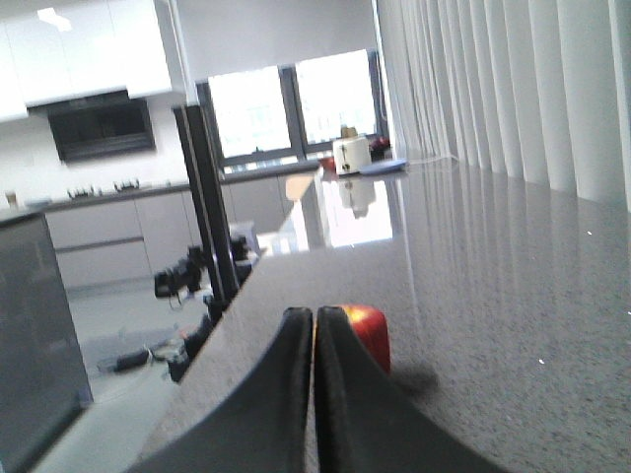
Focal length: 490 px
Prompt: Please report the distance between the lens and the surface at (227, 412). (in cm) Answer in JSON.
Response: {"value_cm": 7.6}

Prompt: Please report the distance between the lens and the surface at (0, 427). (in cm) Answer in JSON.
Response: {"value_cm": 178.6}

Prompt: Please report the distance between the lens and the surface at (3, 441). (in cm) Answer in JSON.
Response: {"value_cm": 178.7}

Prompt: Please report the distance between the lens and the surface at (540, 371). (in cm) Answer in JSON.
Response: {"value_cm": 39.0}

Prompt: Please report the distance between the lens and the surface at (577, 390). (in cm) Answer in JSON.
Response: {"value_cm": 35.6}

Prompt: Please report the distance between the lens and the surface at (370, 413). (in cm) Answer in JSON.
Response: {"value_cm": 7.5}

